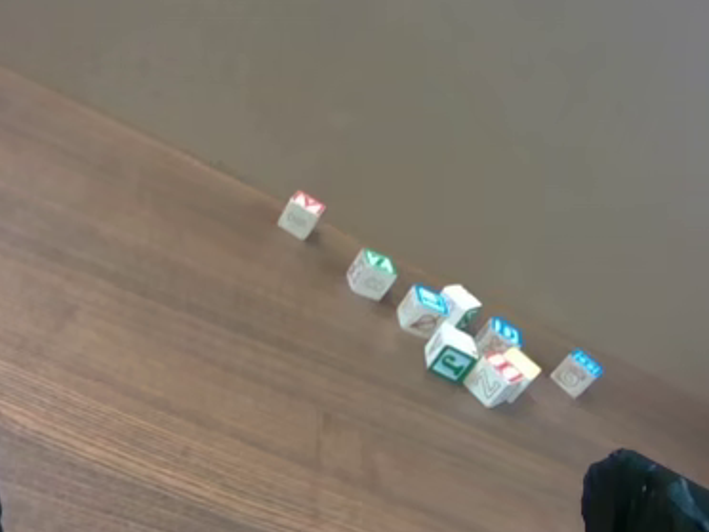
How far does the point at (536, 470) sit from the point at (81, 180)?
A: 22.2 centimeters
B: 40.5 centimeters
B
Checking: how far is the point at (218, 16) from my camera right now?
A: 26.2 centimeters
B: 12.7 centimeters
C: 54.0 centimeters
C
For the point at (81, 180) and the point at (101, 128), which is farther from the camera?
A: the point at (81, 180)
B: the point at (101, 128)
B
